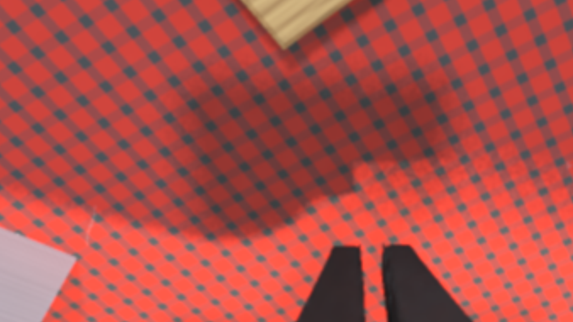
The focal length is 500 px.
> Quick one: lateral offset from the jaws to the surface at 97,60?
Left by 0.072 m
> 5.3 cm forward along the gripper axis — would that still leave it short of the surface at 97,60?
No
